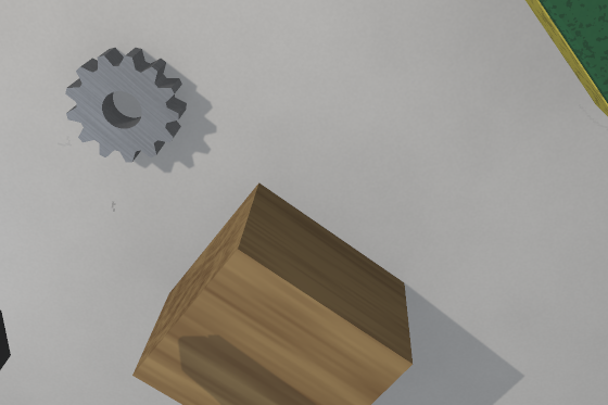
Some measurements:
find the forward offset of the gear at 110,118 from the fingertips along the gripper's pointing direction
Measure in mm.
54 mm in the pointing direction.
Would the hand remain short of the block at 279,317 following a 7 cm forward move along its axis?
No.
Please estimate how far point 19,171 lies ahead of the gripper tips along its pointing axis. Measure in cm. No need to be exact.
Approximately 6 cm.
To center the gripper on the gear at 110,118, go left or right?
Left, no doubt.
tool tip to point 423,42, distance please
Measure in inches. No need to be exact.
Around 3 in to point 423,42.
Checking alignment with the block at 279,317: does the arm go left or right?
Left, that's it.
